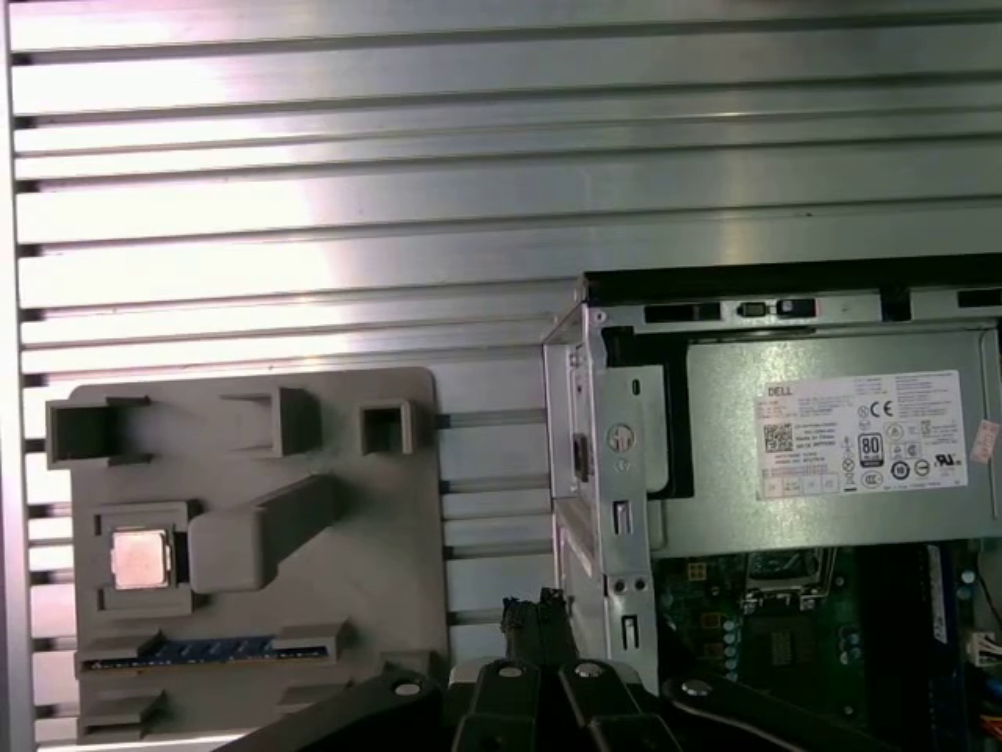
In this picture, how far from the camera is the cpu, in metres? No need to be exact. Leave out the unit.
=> 0.35
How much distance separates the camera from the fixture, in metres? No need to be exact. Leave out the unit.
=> 0.37
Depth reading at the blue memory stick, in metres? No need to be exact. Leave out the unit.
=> 0.35
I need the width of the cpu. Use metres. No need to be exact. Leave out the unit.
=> 0.03
